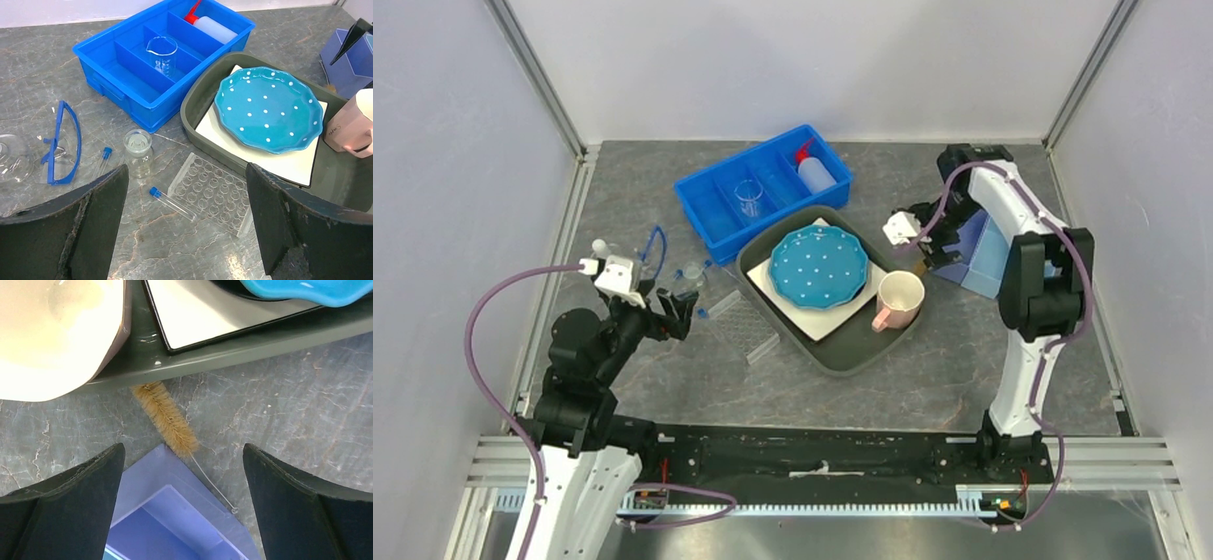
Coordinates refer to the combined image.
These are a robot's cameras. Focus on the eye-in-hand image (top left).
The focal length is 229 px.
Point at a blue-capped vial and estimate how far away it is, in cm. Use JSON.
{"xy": [170, 201], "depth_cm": 36.7}
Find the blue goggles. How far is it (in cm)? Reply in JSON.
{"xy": [61, 143], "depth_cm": 39.8}
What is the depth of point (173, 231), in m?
0.347
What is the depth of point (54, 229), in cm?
6.8
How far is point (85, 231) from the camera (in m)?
0.088
